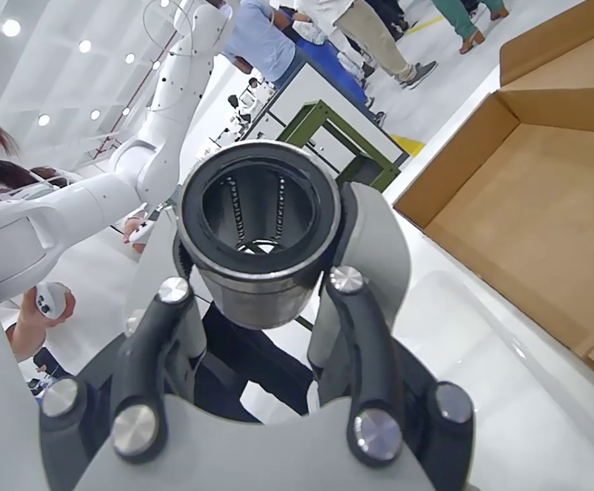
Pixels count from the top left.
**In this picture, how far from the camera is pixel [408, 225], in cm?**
about 56 cm

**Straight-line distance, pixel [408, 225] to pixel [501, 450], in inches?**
about 14 in

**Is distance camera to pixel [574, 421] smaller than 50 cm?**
yes

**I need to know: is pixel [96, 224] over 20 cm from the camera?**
yes

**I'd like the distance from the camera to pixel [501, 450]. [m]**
about 0.28 m

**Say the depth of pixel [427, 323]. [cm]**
about 42 cm

